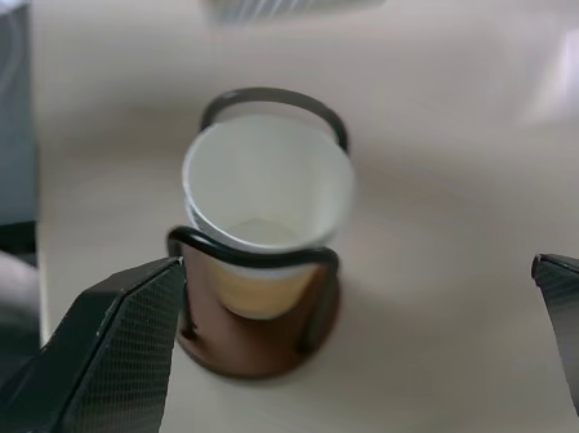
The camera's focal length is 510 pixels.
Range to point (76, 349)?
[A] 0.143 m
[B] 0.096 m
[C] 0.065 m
[C]
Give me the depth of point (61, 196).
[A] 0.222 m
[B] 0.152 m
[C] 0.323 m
[C]
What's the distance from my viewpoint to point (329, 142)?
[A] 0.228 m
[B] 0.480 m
[A]
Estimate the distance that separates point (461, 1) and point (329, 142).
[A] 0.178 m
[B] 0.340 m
[B]
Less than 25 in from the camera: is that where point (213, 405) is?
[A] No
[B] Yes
[B]
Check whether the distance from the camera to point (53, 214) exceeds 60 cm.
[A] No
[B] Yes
[A]
